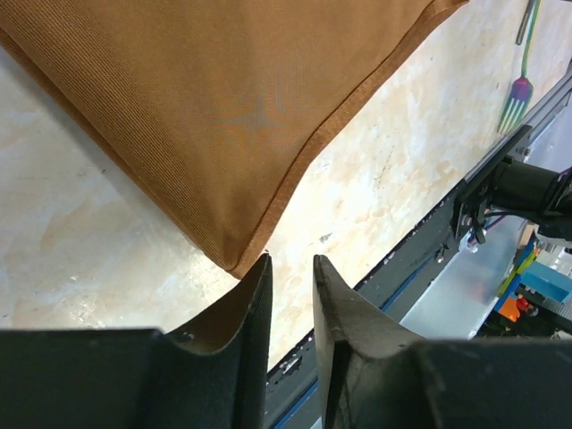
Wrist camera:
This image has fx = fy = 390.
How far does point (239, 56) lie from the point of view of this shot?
About 0.149 m.

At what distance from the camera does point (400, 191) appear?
About 0.311 m.

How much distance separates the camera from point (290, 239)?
About 0.227 m.

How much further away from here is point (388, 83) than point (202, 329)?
About 0.157 m.

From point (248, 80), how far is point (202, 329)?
About 0.110 m.

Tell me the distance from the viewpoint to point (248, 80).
About 0.157 m.

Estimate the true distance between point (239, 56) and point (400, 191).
About 0.201 m.

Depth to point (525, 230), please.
About 0.800 m.

